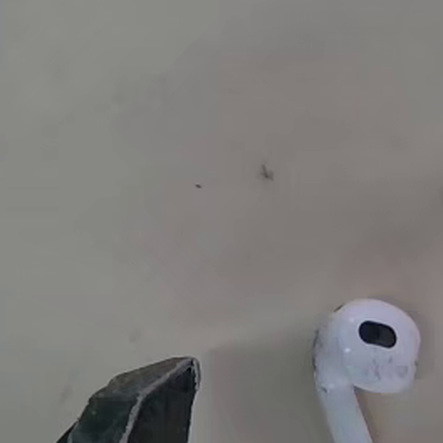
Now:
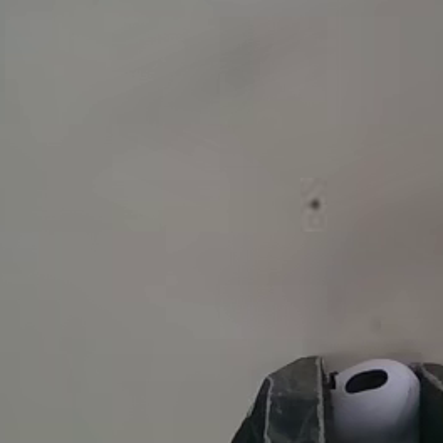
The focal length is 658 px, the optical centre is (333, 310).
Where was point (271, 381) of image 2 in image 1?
on the gripper
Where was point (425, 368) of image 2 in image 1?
on the gripper
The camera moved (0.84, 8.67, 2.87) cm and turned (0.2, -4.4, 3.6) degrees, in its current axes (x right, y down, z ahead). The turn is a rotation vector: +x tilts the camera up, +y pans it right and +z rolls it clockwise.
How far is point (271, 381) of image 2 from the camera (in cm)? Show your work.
Same point in image 1: it moves with the camera, so can't triangulate
Estimated depth ≈ 8.5 cm
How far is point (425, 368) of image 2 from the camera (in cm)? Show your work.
Same point in image 1: it moves with the camera, so can't triangulate
Estimated depth ≈ 9.6 cm
